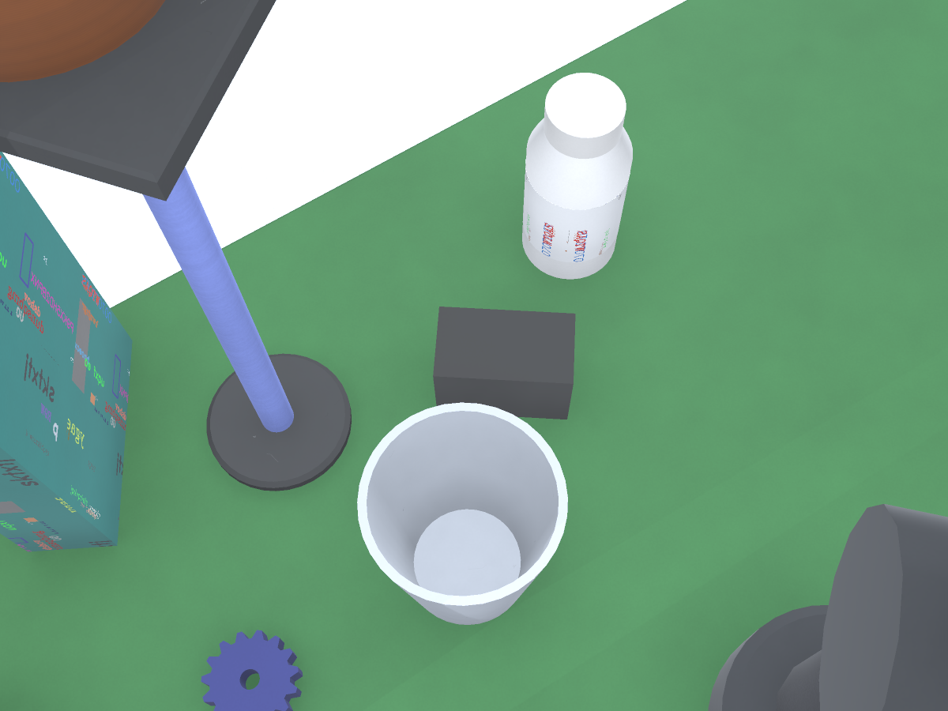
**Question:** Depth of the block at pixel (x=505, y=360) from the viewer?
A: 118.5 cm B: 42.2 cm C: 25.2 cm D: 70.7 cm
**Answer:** B

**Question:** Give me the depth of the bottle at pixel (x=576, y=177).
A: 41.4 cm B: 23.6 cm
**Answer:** A

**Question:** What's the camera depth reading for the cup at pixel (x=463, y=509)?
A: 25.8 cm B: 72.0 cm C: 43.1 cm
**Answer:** C

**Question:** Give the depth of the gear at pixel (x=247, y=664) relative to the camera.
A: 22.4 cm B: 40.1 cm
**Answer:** B

